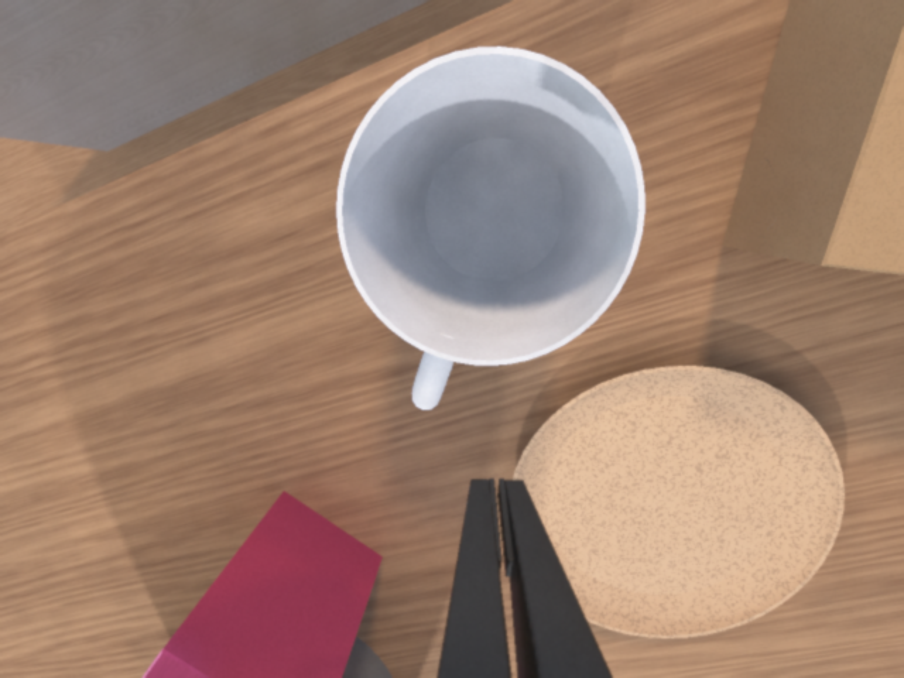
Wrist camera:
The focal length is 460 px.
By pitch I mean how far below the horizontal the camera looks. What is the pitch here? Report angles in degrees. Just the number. 72
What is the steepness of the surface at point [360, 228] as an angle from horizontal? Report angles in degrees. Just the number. 89
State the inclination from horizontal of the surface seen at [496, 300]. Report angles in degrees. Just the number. 84
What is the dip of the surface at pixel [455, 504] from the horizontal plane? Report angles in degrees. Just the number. 0
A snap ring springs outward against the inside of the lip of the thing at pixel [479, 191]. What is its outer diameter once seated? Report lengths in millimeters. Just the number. 74
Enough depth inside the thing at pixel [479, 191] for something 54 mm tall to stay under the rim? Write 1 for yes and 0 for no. 1
